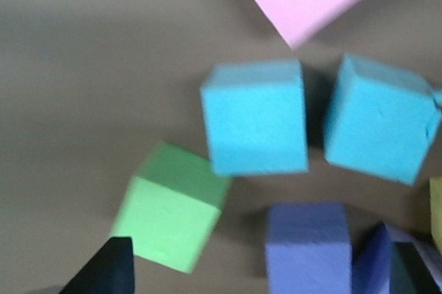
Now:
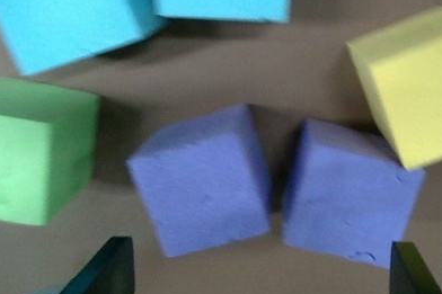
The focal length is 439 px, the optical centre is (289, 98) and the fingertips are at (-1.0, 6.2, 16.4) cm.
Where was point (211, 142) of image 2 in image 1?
[330, 246]
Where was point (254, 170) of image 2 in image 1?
[351, 268]
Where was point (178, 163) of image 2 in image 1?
[302, 255]
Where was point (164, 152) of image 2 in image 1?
[294, 245]
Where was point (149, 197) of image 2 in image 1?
[274, 273]
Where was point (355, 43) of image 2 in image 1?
[437, 181]
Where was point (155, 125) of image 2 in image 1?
[269, 201]
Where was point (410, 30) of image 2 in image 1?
out of view
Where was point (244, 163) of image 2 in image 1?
[348, 264]
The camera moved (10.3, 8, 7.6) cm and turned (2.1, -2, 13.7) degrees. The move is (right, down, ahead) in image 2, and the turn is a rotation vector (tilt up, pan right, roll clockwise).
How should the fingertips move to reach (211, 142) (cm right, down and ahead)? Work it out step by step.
Match in image 1: (330, 246)
Lens distortion: small
Without the rotation = (330, 246) rotated by (-2.1, 2, -13.7) degrees = (382, 249)
Shift in x = 382 − 211 = 171 px
Pixels from centre = 382 − 289 = 93 px
Depth = (focal length × move right − pixels from centre × move ahead) ÷ shift = (439 × 10.3 − 93 × 7.6) ÷ 171 = (4521.7 − 706.8) ÷ 171 = 3814.9 ÷ 171 = 22.3 cm
Right of the camera = (x − centre x) × depth ÷ focal length = (211 − 289) × 22.3 ÷ 439 = -4.0 cm
Down from the camera = (y − centre y) × depth ÷ focal length = (142 − 98) × 22.3 ÷ 439 = 2.2 cm
Offset = (right, down, depth) − fingertips = (-4.0, 2.2, 22.3) − (-1.0, 6.2, 16.4) = (-3.0, -4.0, 5.9) cm
Would closing now pinch that exact spot? no
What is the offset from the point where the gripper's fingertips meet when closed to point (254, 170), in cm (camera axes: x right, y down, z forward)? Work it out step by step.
Match in image 1: (351, 268)
Lens distortion: small
Without the rotation = (351, 268) rotated by (-2.1, 2, -13.7) degrees = (409, 266)
Shift in x = 409 − 254 = 155 px
Pixels from centre = 409 − 289 = 120 px
Depth = (focal length × move right − pixels from centre × move ahead) ÷ shift = (439 × 10.3 − 120 × 7.6) ÷ 155 = (4521.7 − 912) ÷ 155 = 3609.7 ÷ 155 = 23.3 cm
Right of the camera = (x − centre x) × depth ÷ focal length = (254 − 289) × 23.3 ÷ 439 = -1.9 cm
Down from the camera = (y − centre y) × depth ÷ focal length = (170 − 98) × 23.3 ÷ 439 = 3.8 cm
Offset = (right, down, depth) − fingertips = (-1.9, 3.8, 23.3) − (-1.0, 6.2, 16.4) = (-0.9, -2.4, 6.9) cm
Would closing now pinch that exact spot? no
